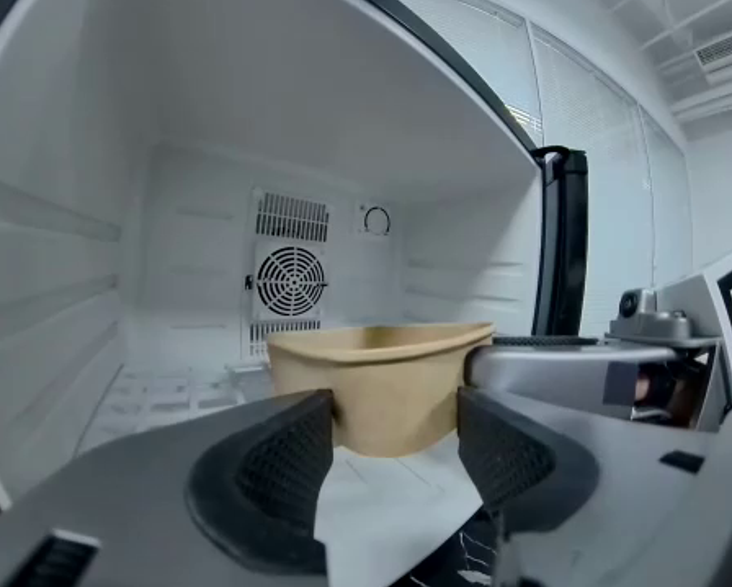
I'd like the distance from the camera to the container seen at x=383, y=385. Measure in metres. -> ~0.086 metres.
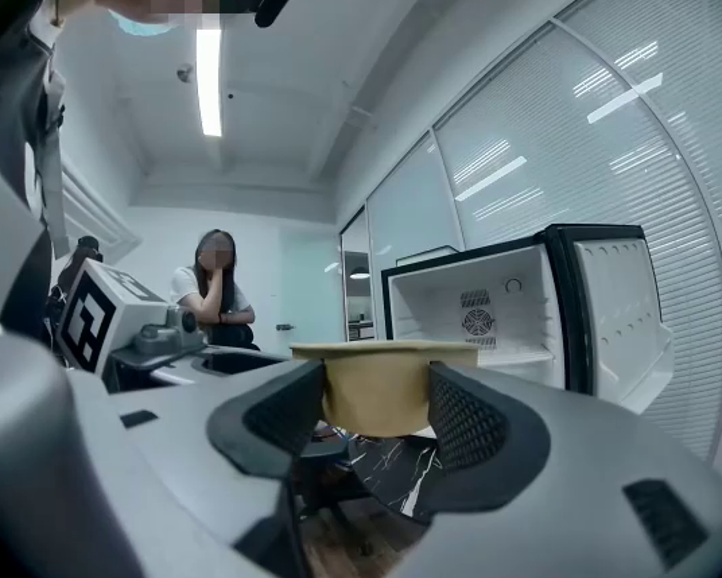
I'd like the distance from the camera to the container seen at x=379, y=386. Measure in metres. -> ~0.094 metres.
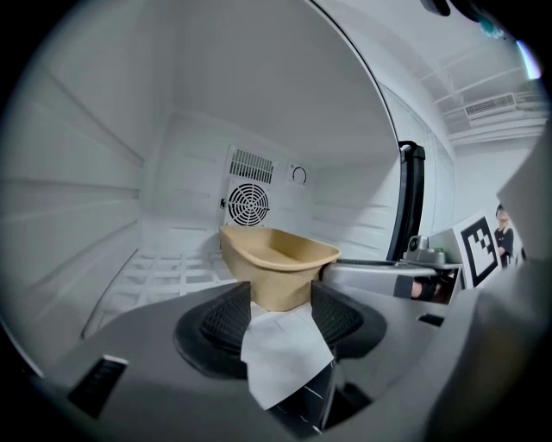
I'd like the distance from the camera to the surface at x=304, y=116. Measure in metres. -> ~0.153 metres.
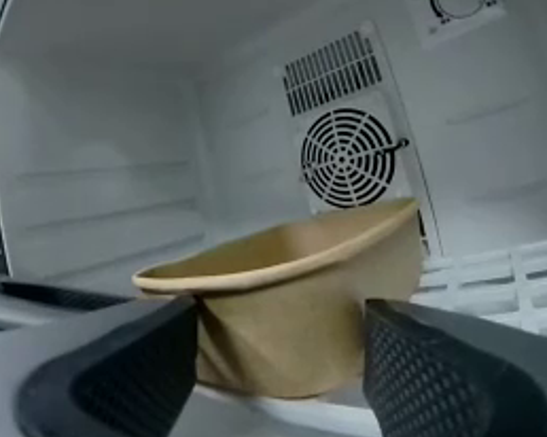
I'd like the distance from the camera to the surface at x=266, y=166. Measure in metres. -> ~0.305 metres.
